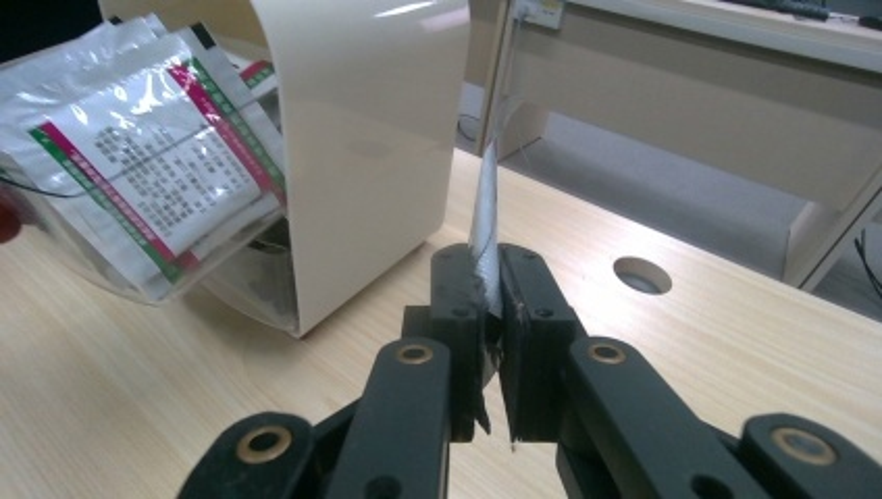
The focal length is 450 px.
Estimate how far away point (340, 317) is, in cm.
30.5
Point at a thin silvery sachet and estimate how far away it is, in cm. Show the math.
Position in the image: (144, 140)
Edges: (60, 216), (246, 87)
Apparent size = √((246 − 60)² + (216 − 87)²) = 226 px
Real size ≈ 8.3 cm
Depth = focal length × real size / apparent size = 450 × 8.3 / 226 = 16.5 cm
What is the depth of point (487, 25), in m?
1.52
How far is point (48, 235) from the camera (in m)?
0.17
